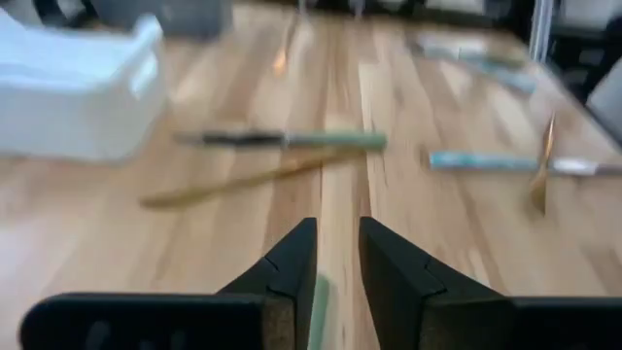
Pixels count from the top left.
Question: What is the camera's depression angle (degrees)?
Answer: 46

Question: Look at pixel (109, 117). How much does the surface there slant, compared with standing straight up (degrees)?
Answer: 7

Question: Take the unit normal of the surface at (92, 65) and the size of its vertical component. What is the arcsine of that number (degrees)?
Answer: 21

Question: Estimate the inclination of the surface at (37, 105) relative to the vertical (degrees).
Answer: 1

